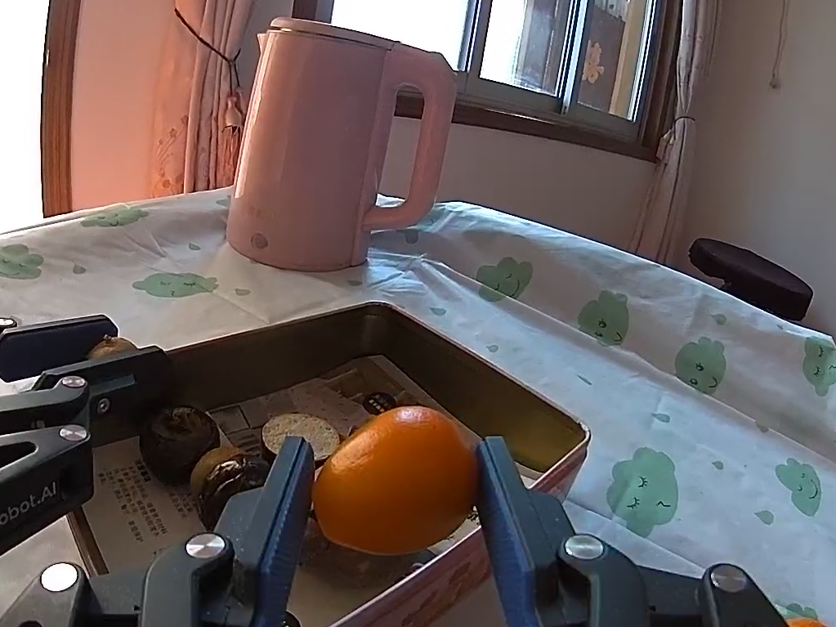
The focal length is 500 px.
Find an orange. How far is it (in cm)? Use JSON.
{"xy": [399, 485], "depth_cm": 10.1}
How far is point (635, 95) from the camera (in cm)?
191.8
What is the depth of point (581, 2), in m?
1.504
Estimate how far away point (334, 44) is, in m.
0.356
